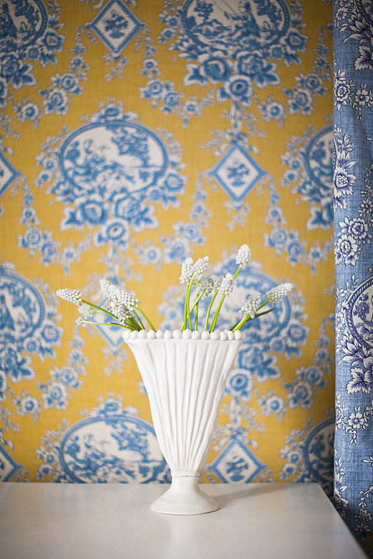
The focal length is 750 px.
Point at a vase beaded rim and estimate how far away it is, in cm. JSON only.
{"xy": [184, 335], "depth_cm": 77.8}
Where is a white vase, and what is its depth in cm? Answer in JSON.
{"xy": [184, 404], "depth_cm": 78.3}
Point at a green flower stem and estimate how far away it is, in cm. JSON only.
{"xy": [219, 305], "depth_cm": 80.7}
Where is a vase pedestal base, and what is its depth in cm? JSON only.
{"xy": [184, 498], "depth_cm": 78.5}
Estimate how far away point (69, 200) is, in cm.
95.6
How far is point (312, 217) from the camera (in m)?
0.940
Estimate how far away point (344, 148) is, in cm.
83.8
